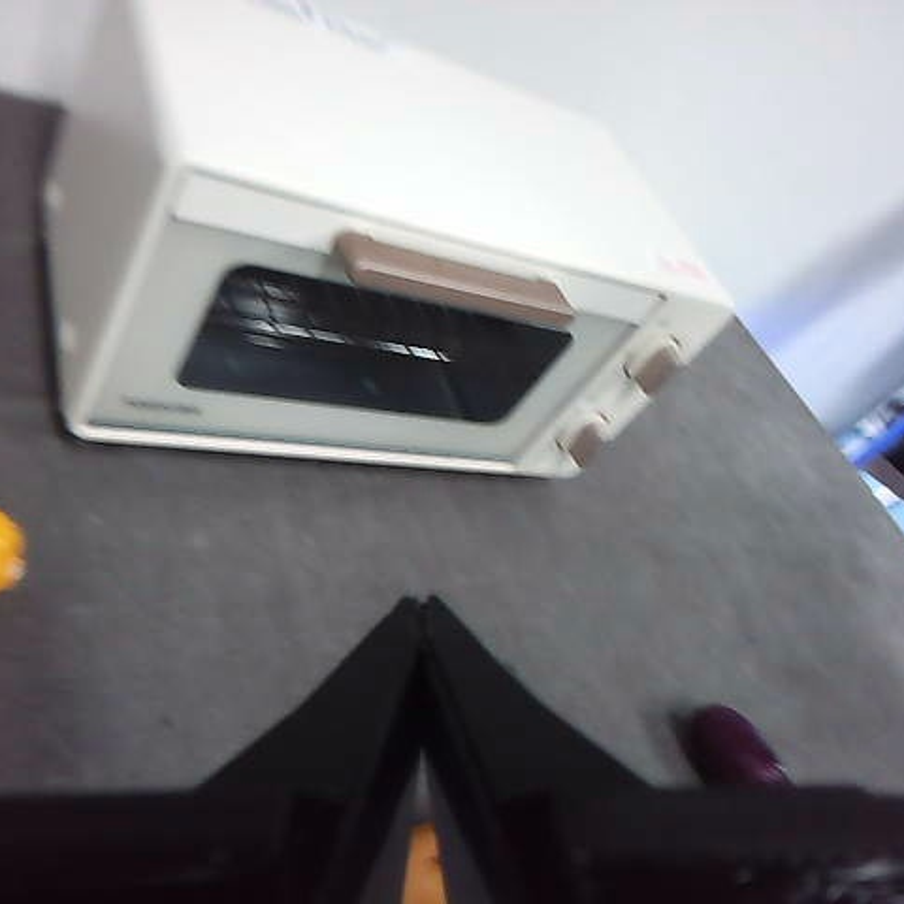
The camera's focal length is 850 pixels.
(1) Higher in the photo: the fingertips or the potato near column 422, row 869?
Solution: the fingertips
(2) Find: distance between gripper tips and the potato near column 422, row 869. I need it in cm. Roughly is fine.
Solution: 31
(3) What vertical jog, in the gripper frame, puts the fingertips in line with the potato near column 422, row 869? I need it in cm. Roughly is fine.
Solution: 24 down
